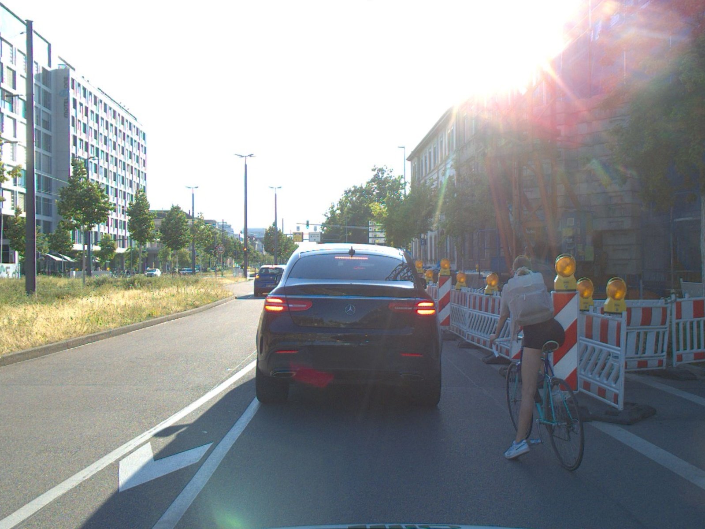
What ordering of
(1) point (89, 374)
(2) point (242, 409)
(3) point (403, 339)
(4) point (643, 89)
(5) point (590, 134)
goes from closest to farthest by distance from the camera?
(3) point (403, 339) < (2) point (242, 409) < (1) point (89, 374) < (4) point (643, 89) < (5) point (590, 134)

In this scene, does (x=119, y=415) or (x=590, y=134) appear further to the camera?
(x=590, y=134)

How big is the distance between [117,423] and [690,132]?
9.97 m

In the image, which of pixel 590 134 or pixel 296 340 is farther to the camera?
pixel 590 134

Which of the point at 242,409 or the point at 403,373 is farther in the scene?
the point at 242,409

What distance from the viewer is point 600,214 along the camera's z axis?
644 inches

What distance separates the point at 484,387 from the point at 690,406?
7.93 ft

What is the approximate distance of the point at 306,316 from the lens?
23.0ft

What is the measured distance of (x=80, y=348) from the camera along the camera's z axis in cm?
1241

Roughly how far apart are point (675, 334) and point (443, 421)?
6.17 m

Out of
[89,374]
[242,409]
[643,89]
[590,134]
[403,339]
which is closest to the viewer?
[403,339]

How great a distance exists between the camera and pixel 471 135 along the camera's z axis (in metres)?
47.2

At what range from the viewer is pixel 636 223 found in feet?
52.5

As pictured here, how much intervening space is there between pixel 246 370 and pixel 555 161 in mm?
8385

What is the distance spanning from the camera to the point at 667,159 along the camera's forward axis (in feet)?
39.2

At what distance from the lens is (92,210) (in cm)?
3063

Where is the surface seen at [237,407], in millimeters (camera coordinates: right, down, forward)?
(-1232, 1457, 7677)

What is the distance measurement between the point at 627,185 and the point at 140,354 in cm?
1099

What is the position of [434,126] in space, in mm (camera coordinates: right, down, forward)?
(6581, -10514, 56682)

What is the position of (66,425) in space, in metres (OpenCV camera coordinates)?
(-2.69, 1.44, 6.75)

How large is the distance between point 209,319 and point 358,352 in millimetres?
13196

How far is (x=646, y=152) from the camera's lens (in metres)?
12.0

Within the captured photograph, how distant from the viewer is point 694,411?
7716mm
